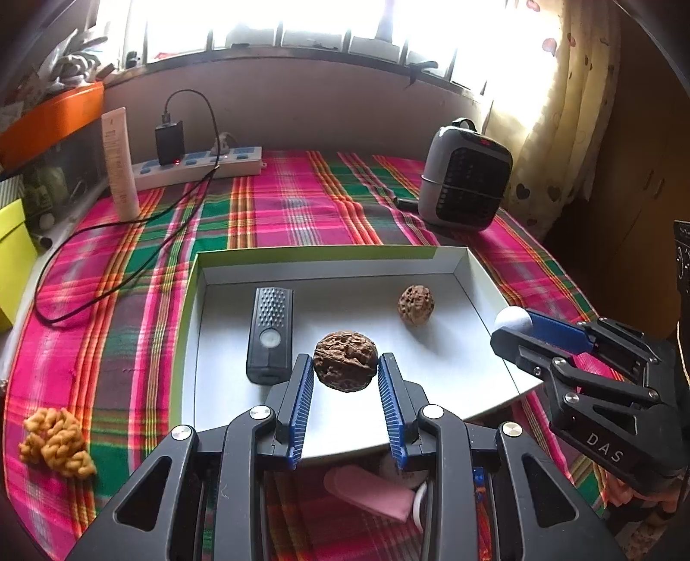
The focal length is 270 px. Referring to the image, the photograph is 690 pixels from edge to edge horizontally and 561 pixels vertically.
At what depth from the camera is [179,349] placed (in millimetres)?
127

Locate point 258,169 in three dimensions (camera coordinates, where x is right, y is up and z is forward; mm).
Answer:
(-129, 185, 354)

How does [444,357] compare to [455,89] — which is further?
[455,89]

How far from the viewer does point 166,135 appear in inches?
10.99

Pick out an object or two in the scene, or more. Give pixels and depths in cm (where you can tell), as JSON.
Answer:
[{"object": "power strip", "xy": [202, 166], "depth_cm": 31.8}, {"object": "white tray", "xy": [453, 350], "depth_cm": 19.5}, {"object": "white tube", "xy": [120, 164]}, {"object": "loose walnut", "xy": [415, 307], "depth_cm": 18.9}]

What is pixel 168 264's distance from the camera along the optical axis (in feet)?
0.69

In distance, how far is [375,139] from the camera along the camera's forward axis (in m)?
0.53

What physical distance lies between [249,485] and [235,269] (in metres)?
0.17

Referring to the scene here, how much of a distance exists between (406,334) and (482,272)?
0.09 metres

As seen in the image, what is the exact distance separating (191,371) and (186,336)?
0.02m

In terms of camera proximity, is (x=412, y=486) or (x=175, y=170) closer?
(x=412, y=486)

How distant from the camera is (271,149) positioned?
47.7 cm

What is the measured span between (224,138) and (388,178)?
28.5 centimetres

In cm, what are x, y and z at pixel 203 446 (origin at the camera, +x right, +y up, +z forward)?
(-4.3, -4.6, 6.3)

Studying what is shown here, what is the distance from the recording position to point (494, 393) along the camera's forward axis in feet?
0.56

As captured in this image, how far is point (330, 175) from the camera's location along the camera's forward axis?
15.36 inches

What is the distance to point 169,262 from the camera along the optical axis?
0.21m

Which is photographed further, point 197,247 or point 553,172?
point 553,172
